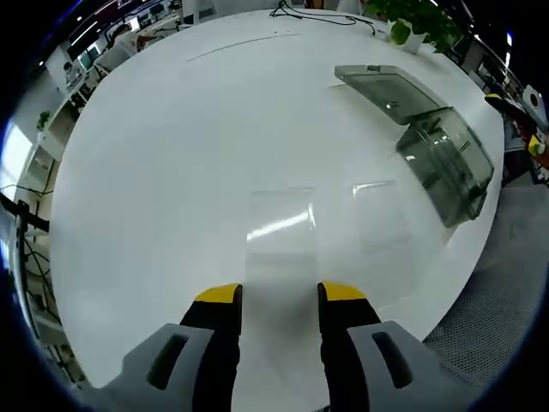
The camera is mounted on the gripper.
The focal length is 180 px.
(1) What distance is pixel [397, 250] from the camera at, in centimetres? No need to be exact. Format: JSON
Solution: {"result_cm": 13}
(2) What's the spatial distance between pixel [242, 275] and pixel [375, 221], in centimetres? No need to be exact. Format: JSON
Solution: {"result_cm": 12}
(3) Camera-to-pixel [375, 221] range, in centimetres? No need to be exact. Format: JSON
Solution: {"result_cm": 14}
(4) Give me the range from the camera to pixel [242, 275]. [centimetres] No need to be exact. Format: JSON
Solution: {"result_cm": 13}
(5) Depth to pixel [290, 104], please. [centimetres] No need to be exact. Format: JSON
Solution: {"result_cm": 19}
